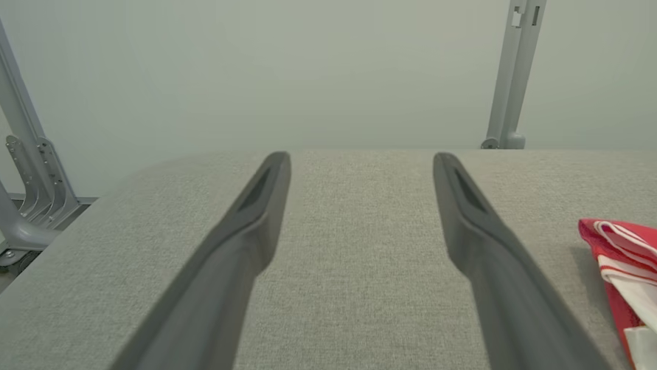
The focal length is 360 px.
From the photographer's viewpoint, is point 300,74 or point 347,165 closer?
point 347,165

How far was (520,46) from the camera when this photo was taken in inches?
25.07

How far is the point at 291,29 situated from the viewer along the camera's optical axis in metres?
0.65

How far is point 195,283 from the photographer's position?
0.222 feet

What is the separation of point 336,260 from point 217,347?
231 mm

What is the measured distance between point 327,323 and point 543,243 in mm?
186

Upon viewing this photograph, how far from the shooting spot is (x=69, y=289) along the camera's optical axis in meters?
0.30

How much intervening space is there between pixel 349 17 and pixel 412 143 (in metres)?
0.29

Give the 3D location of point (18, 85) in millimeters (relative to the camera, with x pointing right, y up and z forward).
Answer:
(-641, 205, 741)

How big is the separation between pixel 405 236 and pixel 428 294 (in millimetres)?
58

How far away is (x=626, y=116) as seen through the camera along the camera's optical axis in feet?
2.27

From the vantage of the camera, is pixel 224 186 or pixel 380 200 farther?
pixel 224 186

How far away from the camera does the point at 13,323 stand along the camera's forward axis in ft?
0.91

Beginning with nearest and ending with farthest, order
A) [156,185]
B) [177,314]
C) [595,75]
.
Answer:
[177,314] < [156,185] < [595,75]

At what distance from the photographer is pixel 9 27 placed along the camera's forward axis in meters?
0.68

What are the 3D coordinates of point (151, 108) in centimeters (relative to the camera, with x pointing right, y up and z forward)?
(-36.8, 16.1, 75.8)

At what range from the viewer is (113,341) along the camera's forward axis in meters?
0.25

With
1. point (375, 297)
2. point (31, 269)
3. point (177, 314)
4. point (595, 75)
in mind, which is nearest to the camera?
point (177, 314)

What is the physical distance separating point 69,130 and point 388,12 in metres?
0.73

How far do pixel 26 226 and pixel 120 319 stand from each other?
71.2cm

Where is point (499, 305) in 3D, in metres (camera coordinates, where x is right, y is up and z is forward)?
(0.032, -0.022, 0.067)

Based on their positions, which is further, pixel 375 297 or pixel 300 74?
pixel 300 74

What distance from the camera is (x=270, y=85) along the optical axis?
709 mm
